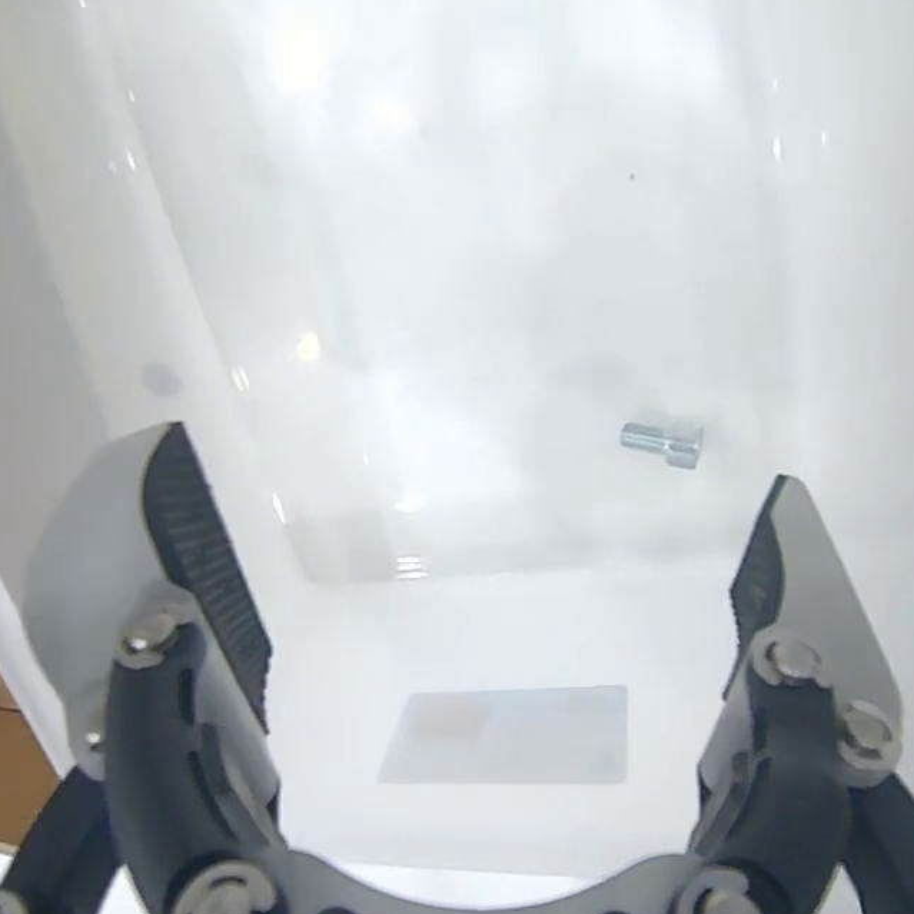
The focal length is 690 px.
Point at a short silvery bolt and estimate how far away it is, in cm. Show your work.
Location: (665, 441)
Edge pixels: (620, 441), (700, 449)
Span in pixels = sqrt((700 - 620)**2 + (449 - 441)**2) = 80 px
Actual span ~ 2.1 cm
Depth = focal length * actual span / span in pixels = 690 * 2.1 / 80 = 18.1 cm
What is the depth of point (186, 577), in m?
0.103
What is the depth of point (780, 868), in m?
0.067
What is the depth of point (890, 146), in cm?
14.7
